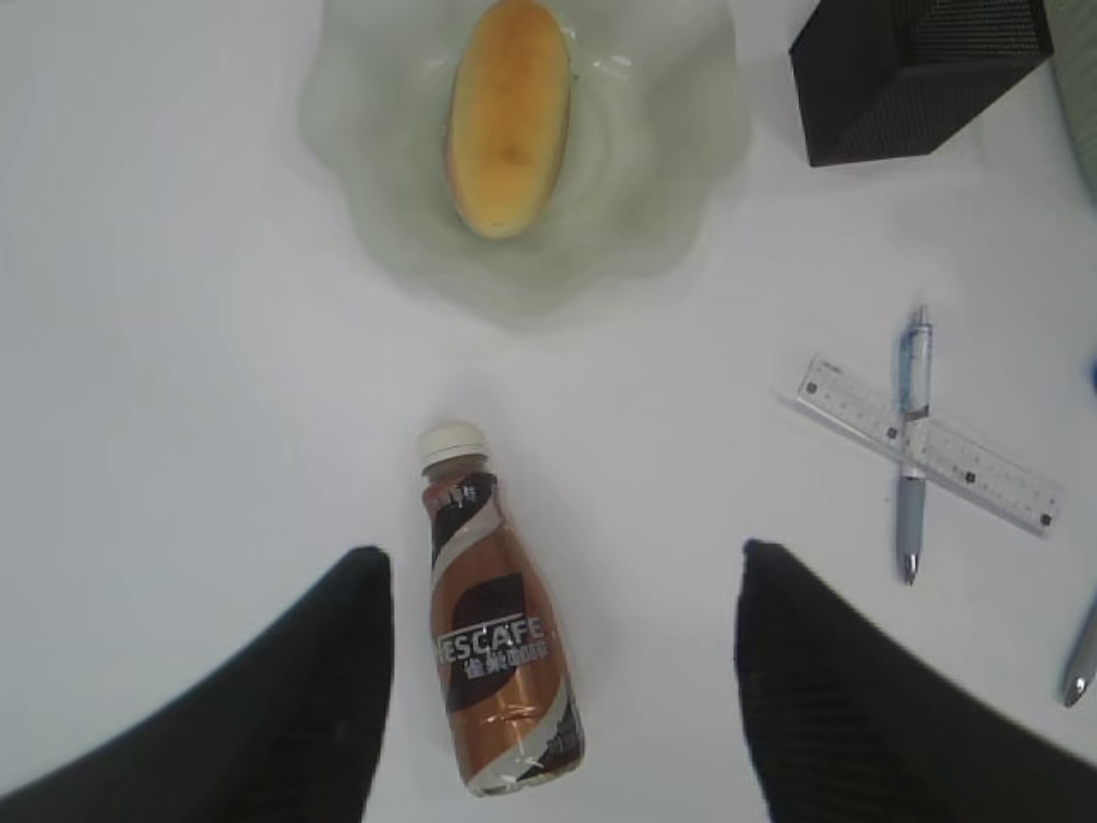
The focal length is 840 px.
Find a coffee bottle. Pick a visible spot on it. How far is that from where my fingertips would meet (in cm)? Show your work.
Where the fingertips would meet: pixel (565, 605), depth ≈ 12.0 cm
Coffee bottle: pixel (494, 660), depth ≈ 36.7 cm
Ahead = object depth - fingertip depth = 36.7 - 12.0 = 24.7 cm
Right of the fingertips ≈ -2.6 cm
Down from the fingertips ≈ 8.9 cm
Distance = √(ahead² + right² + down²) = √(24.7² + (-2.6)² + 8.9²) = 26.4 cm
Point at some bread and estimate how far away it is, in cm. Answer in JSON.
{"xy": [508, 112], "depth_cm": 39.7}
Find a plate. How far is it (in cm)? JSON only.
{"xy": [686, 191], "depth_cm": 43.8}
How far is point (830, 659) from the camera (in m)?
0.087
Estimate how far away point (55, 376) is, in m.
0.428
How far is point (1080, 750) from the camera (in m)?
0.439
